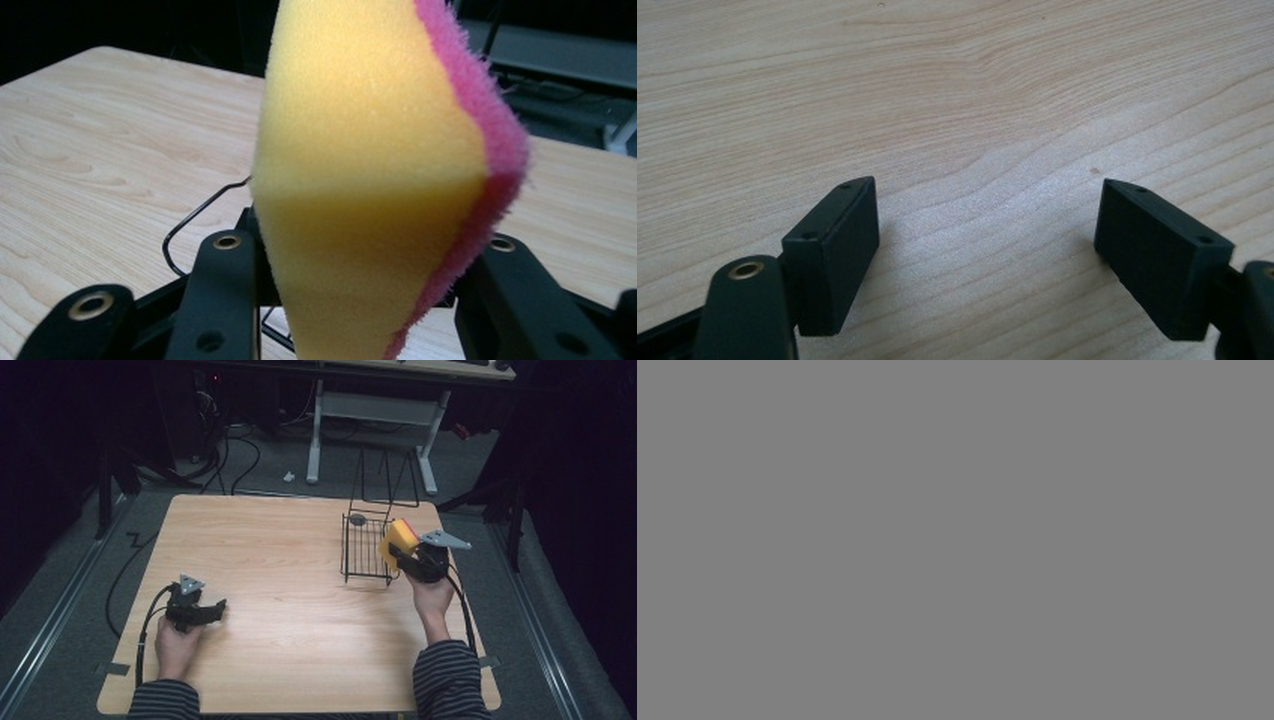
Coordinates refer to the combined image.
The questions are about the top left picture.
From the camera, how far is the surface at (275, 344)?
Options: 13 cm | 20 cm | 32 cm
20 cm

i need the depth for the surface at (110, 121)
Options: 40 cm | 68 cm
40 cm

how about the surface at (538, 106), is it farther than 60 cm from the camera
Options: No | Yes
Yes

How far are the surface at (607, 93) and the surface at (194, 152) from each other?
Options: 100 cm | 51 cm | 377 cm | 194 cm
194 cm

